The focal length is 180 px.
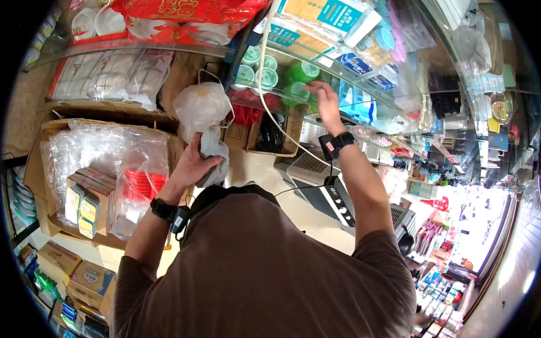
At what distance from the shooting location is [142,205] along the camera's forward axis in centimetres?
43.6

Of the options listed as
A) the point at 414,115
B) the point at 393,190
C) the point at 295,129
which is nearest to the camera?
the point at 414,115

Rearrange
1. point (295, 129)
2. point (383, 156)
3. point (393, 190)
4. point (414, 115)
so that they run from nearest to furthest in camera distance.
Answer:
1. point (414, 115)
2. point (295, 129)
3. point (383, 156)
4. point (393, 190)

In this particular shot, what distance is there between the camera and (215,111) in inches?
21.71

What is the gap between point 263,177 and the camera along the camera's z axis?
1533 mm

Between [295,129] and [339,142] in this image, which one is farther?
[295,129]

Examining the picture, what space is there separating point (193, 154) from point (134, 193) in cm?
26.2

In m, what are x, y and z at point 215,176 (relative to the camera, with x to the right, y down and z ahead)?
(-0.139, 0.020, 0.443)

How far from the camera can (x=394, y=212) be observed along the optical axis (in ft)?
4.383

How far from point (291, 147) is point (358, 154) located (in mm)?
611

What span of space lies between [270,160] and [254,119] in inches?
27.28

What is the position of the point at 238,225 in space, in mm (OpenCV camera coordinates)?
(-68, 117, 364)

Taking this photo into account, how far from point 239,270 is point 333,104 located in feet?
1.508

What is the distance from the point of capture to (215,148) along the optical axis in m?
0.409

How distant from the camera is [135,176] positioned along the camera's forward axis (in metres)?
0.446

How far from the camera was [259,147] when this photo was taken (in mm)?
1067

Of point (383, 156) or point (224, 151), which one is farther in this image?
point (383, 156)

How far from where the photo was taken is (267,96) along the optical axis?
2.561 ft

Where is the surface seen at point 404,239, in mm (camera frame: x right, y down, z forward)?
(1112, 597, 1115)

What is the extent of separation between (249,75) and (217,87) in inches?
6.19

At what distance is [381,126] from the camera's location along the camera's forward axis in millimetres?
618

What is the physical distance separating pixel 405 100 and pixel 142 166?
29.52 inches

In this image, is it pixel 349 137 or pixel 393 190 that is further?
pixel 393 190
